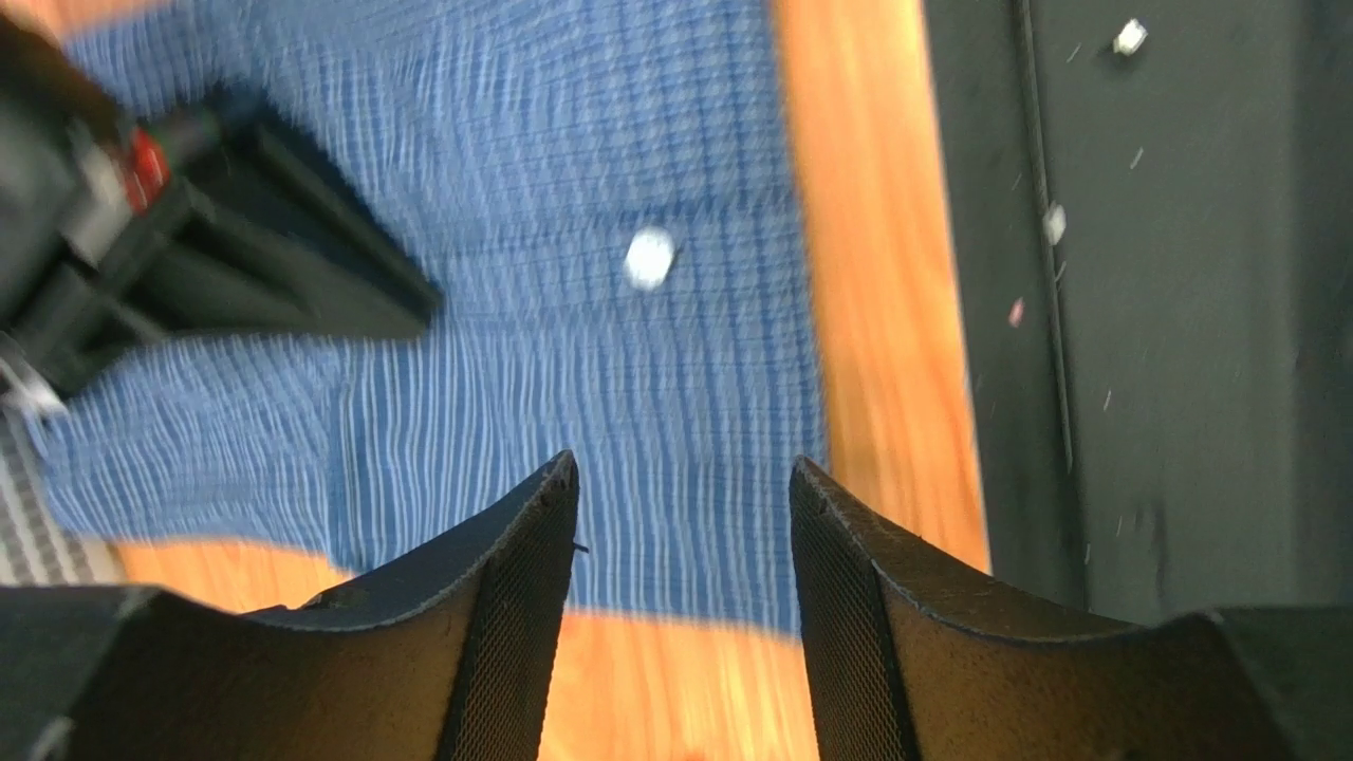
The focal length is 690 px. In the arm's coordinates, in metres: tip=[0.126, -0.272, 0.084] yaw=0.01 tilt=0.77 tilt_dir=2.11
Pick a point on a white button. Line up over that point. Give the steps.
White button: pixel (650, 255)
Where the gripper would land: (780, 405)
Error right in the picture ≈ -0.043 m
Error up in the picture ≈ 0.043 m
Picture right, in the arm's axes = (cos(yaw), sin(yaw)) = (cos(0.01), sin(0.01)) = (1.000, 0.010)
Picture up, in the arm's axes = (-sin(yaw), cos(yaw)) = (-0.010, 1.000)
Move = error right × picture right + error up × picture up = -0.043 × (1.000, 0.010) + 0.043 × (-0.010, 1.000) = (-0.043, 0.043) m
Target = tip + move = (0.126, -0.272) + (-0.043, 0.043) = (0.083, -0.229) m
Length of the move = √((-0.043)² + 0.043²) = 0.061 m
Lined up before the move (within 0.02 m)? 0.061 ≥ 0.02, so no
